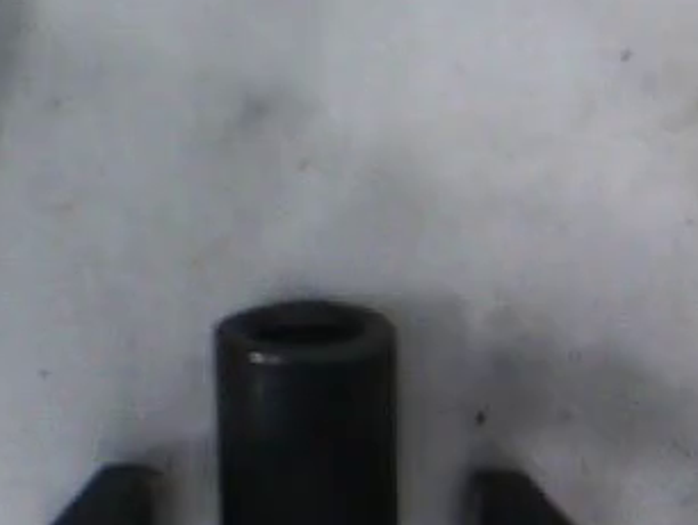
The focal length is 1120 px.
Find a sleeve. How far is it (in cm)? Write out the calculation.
Location: (309, 491)
Edge pixels: (219, 495), (394, 493)
Span in the image = sqrt((394 - 219)^2 + (495 - 493)^2) = 175 px
Actual span ≈ 1.8 cm
Depth = focal length * actual span / span in the image = 1120 * 1.8 / 175 = 11.5 cm
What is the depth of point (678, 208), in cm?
11.3
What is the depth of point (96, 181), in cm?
11.5
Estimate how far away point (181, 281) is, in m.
0.117
